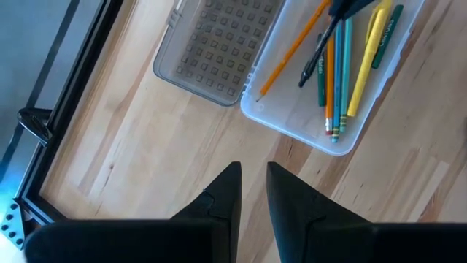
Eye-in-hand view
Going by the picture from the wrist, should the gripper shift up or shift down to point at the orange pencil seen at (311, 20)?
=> up
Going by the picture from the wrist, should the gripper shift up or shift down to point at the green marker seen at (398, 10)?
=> up
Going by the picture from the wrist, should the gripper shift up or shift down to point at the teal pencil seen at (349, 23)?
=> up
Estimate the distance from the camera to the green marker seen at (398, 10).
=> ~26.5 cm
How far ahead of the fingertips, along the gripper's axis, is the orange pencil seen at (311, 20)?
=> ~22.2 cm
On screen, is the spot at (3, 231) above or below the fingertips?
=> below
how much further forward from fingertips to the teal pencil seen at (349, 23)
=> ~20.8 cm
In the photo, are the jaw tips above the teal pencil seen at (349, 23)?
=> no
